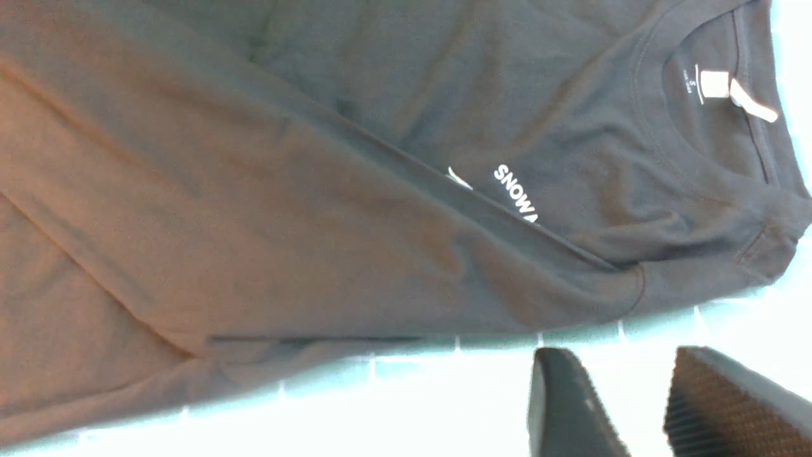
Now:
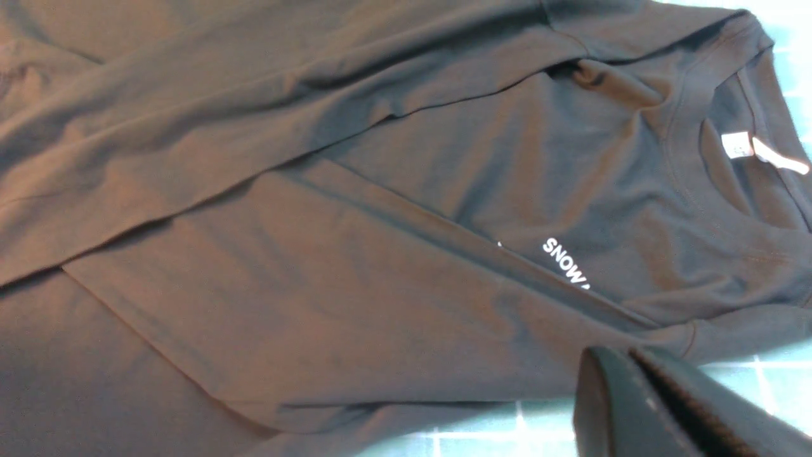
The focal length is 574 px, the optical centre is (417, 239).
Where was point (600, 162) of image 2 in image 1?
[561, 89]
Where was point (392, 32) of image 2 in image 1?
out of view
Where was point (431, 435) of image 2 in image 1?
[367, 358]
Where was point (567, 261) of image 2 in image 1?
[517, 190]
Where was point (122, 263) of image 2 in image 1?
[39, 168]
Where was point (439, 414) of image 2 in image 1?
[377, 340]
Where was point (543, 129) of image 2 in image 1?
[505, 49]
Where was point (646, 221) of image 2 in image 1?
[601, 154]
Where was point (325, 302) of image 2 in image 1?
[262, 221]
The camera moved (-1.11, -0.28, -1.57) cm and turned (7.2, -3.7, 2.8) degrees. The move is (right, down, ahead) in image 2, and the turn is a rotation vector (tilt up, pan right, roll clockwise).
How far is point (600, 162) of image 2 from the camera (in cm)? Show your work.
Match in image 1: (561, 89)
Lens distortion: small
Corrected for the turn = (561, 89) rotated by (-7.2, 3.7, -2.8) degrees = (591, 154)
Disparity in x = 591 - 600 = -9 px, too small to triangulate
Depth ≈ 39.1 cm
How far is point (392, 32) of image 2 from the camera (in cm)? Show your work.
Match in image 1: out of view, so can't triangulate
Depth ≈ 43.3 cm
